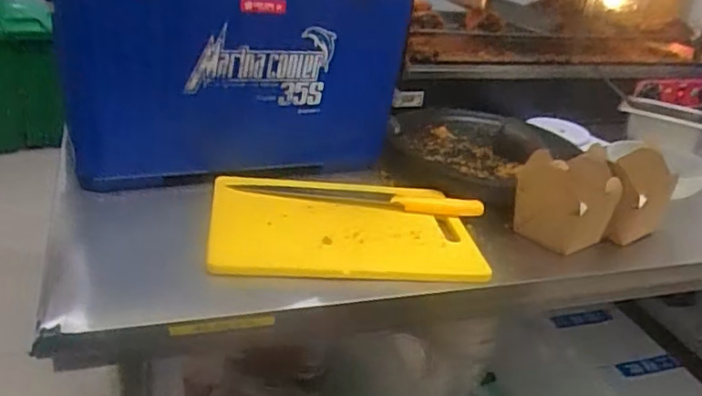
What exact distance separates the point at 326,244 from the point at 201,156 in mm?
300

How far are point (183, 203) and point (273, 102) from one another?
187 millimetres

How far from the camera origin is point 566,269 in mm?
828

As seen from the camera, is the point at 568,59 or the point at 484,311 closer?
the point at 484,311

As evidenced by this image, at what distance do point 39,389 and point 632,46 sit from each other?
213.7 cm

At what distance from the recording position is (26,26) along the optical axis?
228.2 centimetres

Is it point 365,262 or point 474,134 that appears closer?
point 365,262

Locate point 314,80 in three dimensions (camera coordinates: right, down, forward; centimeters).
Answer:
(-5.1, -16.6, 88.6)

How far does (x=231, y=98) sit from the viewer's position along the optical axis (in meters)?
0.864

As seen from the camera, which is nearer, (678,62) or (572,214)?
(572,214)

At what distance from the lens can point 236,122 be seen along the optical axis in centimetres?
90.9

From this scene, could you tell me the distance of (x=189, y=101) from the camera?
2.936 feet

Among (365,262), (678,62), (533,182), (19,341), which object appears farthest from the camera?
(19,341)

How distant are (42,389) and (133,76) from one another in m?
1.718

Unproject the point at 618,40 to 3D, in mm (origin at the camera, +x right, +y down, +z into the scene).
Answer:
(614, -361, 1435)

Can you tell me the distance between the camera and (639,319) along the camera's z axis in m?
1.760

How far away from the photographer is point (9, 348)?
2268 mm

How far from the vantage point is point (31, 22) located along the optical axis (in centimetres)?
225.6

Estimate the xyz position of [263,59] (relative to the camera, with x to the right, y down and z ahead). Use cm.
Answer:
(-11.6, -18.4, 83.5)

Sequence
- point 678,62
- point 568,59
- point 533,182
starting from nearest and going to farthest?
point 533,182 < point 568,59 < point 678,62

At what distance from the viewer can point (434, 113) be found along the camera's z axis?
1182mm

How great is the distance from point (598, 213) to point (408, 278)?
26.8 centimetres

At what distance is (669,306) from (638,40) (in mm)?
732
